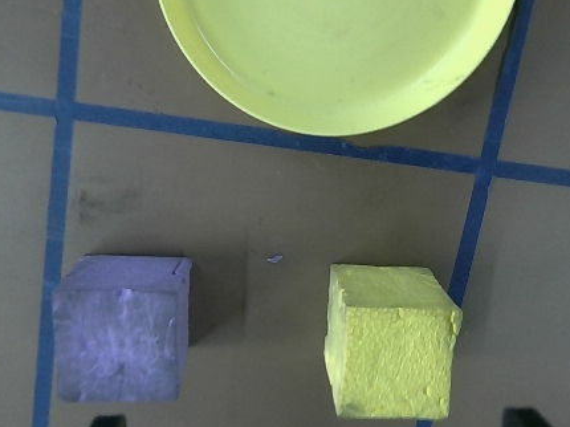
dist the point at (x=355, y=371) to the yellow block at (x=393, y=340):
0.025 m.
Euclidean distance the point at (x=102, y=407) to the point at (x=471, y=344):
0.230 m.
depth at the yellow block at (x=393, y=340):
0.308 m.
